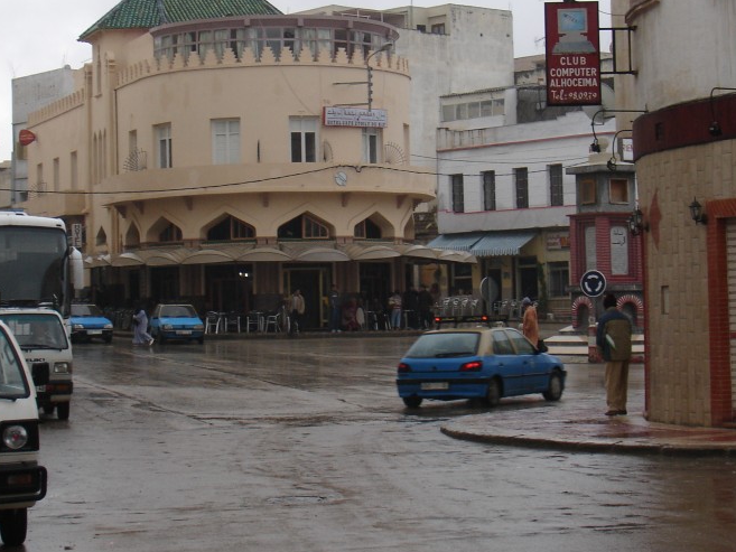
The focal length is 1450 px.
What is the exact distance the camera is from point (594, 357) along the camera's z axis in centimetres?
3892

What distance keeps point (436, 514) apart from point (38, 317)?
45.1ft

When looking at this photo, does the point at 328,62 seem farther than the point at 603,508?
Yes

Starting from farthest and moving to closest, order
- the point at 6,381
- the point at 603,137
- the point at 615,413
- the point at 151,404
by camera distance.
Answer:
the point at 603,137 → the point at 151,404 → the point at 615,413 → the point at 6,381

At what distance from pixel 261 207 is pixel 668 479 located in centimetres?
4694

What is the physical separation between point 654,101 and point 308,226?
42.7 metres

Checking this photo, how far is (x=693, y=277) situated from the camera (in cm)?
1865

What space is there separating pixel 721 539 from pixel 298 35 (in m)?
53.0

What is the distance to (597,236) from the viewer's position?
1550 inches

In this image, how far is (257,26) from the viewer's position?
62237 mm

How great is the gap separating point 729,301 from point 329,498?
23.1 ft

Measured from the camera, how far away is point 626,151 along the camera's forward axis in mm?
36598

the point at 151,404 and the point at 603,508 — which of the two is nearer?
the point at 603,508

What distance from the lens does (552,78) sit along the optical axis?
2038 centimetres

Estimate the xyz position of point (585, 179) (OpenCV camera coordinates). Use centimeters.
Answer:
(590, -262, 3948)

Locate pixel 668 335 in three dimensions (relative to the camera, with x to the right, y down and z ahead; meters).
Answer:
(3.93, 0.77, 19.18)

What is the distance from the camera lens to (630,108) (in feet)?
72.4

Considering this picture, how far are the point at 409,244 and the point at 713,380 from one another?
150 ft

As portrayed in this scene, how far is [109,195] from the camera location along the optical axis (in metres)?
67.4

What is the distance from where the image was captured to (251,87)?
61340 mm

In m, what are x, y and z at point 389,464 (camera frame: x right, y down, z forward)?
(0.24, 2.14, 16.61)

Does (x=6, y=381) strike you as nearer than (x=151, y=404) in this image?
Yes

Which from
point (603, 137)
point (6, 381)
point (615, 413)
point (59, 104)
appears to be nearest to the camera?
point (6, 381)
